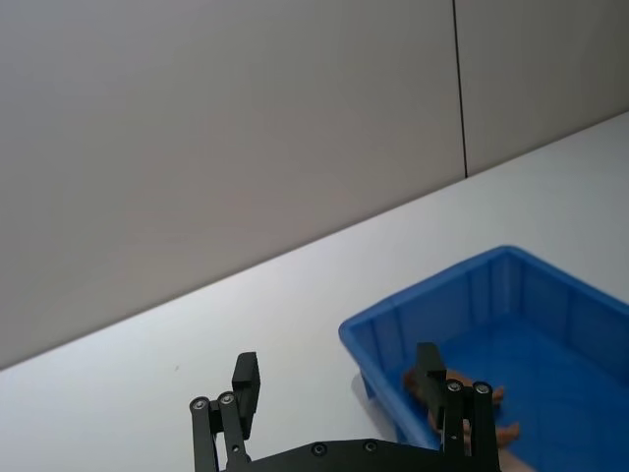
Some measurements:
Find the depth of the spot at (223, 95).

0.457 metres

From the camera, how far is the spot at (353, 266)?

0.486 metres

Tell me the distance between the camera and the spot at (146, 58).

0.416 metres

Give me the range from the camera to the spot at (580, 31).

0.610 metres

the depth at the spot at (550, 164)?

0.606 metres

